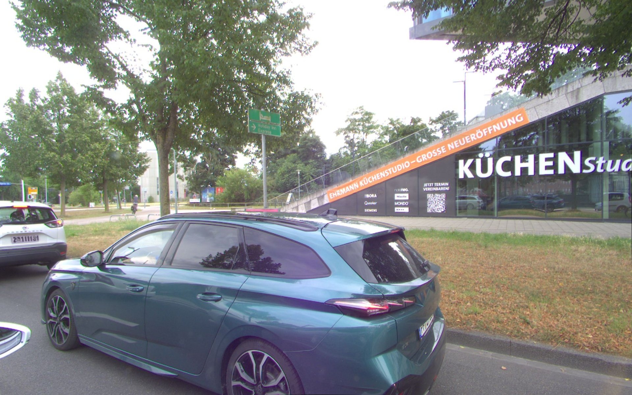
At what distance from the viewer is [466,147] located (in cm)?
1699

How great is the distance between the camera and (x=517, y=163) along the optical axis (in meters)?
15.6

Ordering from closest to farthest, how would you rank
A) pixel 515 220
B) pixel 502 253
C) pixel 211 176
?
1. pixel 502 253
2. pixel 515 220
3. pixel 211 176

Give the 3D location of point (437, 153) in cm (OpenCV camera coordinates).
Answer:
(672, -263, 1784)

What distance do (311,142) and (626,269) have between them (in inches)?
1977

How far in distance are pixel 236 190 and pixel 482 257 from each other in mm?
47347

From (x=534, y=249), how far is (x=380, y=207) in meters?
11.9

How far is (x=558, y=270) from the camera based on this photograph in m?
6.01

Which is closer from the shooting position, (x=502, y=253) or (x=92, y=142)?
(x=502, y=253)

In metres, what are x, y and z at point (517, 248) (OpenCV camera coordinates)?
(5.19, 1.10, 8.34)

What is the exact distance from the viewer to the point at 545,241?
29.1ft

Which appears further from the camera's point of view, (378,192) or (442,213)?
(378,192)

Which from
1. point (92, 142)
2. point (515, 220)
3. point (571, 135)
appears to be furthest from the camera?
point (92, 142)

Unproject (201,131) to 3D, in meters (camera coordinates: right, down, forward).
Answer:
(-3.40, -2.04, 9.54)

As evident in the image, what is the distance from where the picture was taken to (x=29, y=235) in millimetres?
6749

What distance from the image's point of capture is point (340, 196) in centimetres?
2155

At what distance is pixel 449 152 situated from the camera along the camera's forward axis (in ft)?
57.4

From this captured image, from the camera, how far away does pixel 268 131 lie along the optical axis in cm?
583

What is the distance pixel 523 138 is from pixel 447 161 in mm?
11464

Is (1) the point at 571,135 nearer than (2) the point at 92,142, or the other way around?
(1) the point at 571,135

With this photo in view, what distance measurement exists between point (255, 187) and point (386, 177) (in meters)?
35.1

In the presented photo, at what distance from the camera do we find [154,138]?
8.73 meters

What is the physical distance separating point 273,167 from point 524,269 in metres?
54.5
